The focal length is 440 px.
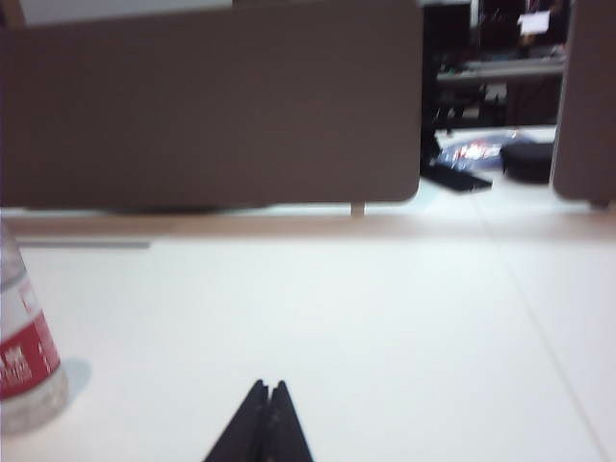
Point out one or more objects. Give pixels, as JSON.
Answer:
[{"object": "mineral water bottle", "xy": [24, 357]}]

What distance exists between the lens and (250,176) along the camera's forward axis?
0.736m

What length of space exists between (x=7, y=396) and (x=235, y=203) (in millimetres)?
474

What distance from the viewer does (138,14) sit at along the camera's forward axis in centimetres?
65.3

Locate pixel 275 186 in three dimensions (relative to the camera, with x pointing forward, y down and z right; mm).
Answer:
(736, -73, -64)

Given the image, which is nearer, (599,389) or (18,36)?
(599,389)

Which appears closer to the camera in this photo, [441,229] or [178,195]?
[441,229]

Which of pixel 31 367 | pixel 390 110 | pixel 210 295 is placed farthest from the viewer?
pixel 390 110

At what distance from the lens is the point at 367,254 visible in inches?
23.69

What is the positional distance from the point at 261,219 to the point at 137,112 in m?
0.267

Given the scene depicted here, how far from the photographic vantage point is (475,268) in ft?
1.787

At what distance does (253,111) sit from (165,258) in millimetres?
262

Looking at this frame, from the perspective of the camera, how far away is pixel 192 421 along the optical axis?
0.350m

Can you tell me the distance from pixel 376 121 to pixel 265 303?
329mm

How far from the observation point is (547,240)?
1.975ft

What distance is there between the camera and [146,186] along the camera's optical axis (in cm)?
78.0

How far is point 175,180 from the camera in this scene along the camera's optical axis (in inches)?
30.06

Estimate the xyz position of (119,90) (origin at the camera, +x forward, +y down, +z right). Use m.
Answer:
(0.707, -0.223, -0.311)
